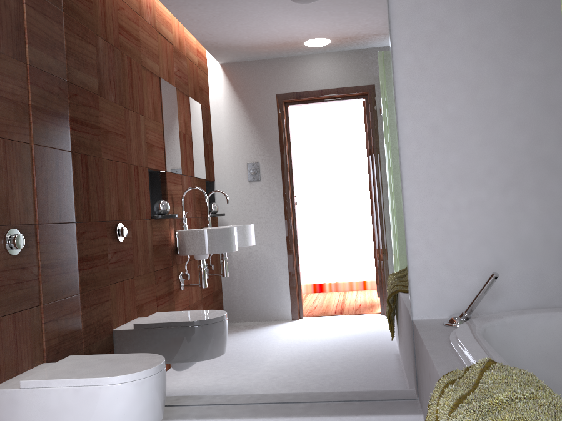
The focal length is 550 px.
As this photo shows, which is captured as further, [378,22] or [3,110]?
[378,22]

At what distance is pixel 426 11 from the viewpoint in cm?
229

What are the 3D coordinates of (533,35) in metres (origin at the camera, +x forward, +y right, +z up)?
(2.23, 1.03, 0.71)

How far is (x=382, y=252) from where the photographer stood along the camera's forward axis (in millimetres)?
2293

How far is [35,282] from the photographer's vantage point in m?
2.17

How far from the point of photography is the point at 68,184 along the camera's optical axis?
96.1 inches

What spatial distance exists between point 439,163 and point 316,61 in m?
0.67

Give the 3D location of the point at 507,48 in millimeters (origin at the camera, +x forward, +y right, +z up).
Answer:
(2243, 927, 663)

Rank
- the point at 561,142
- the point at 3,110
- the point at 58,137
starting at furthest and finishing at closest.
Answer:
the point at 58,137, the point at 561,142, the point at 3,110

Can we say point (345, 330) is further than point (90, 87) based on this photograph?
No

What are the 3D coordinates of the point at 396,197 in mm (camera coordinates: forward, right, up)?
(2286, 476, 53)

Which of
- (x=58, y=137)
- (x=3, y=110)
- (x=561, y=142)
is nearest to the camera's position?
(x=3, y=110)

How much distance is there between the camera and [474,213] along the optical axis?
226 cm

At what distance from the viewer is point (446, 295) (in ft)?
7.47

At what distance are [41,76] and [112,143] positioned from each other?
0.39 meters

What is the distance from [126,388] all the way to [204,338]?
23.8 inches

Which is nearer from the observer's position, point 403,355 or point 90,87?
point 403,355

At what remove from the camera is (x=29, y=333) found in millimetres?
2103

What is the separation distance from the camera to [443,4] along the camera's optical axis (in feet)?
7.48

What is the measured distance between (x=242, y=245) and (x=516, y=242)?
1126mm

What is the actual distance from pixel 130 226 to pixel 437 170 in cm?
134

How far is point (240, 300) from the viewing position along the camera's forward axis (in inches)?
93.6

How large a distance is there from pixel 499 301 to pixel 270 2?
5.15 feet
